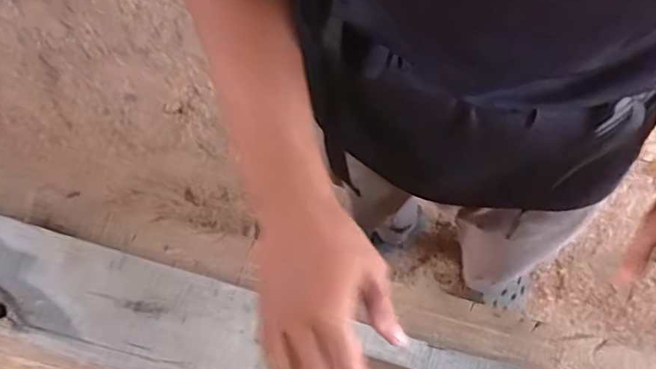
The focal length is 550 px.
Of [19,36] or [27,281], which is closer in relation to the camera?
[27,281]

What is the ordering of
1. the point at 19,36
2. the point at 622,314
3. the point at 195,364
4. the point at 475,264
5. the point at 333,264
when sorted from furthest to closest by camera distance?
the point at 19,36, the point at 622,314, the point at 475,264, the point at 195,364, the point at 333,264

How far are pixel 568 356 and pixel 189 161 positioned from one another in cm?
115.5

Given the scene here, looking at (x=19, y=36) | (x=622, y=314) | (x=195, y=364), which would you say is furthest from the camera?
(x=19, y=36)

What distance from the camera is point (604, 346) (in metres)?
0.521

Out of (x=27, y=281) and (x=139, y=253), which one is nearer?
(x=27, y=281)

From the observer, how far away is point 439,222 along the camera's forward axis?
4.447 feet

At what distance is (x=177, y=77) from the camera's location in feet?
5.220

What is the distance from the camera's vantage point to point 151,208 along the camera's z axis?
1.397 m

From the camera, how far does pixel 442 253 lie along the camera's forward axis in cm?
133.0

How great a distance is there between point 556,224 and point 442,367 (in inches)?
8.20

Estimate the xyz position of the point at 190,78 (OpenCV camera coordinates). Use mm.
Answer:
(-357, -276, 1584)

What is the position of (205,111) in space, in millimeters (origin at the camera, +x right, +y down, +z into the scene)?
(-315, -186, 1556)

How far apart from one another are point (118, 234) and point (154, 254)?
0.043m

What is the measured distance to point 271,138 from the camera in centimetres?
40.6

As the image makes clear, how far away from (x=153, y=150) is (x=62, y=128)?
0.248 m

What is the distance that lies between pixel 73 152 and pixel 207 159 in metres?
0.316

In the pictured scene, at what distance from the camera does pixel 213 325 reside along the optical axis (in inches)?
19.38

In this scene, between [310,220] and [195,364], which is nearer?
[310,220]

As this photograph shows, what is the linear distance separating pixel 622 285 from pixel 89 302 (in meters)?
1.200

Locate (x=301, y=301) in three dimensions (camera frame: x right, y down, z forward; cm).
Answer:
(-1.6, 8.2, 38.1)

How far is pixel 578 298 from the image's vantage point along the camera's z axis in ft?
4.131

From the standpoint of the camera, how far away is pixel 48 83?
5.350 ft
